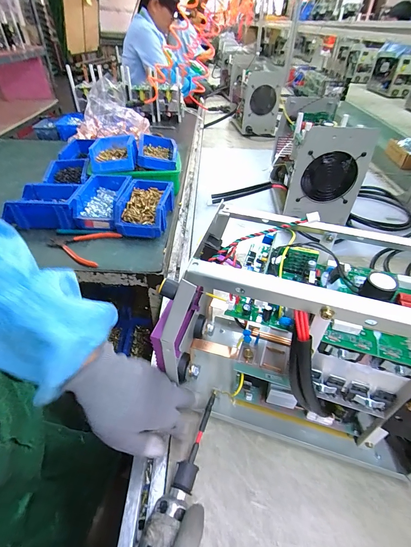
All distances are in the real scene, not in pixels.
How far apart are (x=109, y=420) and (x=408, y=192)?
3.045ft

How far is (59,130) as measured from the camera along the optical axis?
3.683ft

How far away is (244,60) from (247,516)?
1916 millimetres

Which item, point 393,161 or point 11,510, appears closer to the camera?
point 11,510

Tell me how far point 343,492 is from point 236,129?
139.5cm

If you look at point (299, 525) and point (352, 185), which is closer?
point (299, 525)

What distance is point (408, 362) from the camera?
221mm

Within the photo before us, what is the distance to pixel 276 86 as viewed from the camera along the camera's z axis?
1.136 metres

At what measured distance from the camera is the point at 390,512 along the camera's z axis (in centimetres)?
29.8

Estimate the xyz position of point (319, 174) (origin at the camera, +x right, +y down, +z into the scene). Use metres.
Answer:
(0.245, -0.213, 0.605)

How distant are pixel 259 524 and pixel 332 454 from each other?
0.358 ft

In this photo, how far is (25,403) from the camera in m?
0.406

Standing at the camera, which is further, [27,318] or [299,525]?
[299,525]

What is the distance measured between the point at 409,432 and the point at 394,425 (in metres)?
0.013

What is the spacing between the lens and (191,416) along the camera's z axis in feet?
1.209

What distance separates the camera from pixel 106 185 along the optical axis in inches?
29.11

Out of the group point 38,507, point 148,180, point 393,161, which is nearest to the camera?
point 38,507

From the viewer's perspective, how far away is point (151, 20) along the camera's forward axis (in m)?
1.694

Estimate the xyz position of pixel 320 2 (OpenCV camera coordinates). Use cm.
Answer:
(61.7, -145.6, 151.0)

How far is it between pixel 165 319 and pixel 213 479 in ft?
0.649

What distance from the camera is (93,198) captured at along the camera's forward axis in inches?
27.57

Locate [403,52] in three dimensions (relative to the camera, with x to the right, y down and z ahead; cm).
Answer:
(121.0, -135.6, 172.3)

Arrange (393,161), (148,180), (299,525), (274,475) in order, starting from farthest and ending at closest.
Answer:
(393,161) → (148,180) → (274,475) → (299,525)
